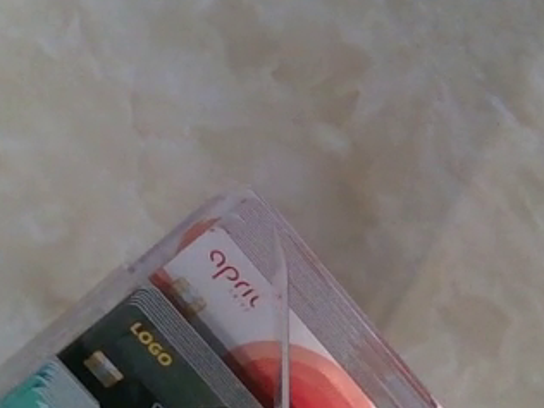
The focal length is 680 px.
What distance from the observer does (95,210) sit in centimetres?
25.1

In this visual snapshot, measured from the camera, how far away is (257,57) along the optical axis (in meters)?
0.29

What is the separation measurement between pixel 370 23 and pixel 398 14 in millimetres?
16

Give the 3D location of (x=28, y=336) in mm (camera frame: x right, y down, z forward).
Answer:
(-85, 46, 233)

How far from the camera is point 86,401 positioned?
183 millimetres

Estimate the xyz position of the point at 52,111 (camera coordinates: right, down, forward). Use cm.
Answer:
(-8.1, -3.4, 25.4)

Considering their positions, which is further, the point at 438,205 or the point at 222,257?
the point at 438,205

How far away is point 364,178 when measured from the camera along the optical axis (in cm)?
29.4

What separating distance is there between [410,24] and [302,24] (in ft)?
0.18

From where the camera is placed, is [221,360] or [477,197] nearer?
[221,360]

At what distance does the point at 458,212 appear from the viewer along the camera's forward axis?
0.31 metres

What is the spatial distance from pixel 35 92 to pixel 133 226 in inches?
2.40

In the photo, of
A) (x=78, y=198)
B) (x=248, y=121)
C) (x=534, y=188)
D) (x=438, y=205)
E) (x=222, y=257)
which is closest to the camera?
(x=222, y=257)

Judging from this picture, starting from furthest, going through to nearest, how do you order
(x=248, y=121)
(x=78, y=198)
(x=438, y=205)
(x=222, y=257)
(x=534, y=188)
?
(x=534, y=188) → (x=438, y=205) → (x=248, y=121) → (x=78, y=198) → (x=222, y=257)

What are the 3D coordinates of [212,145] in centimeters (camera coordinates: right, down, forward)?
(-2.4, -2.3, 27.3)

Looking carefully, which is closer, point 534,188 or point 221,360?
point 221,360

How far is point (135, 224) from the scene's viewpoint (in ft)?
0.84

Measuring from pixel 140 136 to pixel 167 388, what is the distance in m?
0.11

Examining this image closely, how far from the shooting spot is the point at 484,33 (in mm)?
335

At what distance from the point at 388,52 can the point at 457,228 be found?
86 millimetres

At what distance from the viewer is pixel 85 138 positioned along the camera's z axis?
256 mm

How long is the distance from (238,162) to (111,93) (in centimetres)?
5.6

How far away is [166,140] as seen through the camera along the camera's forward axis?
26.7 centimetres
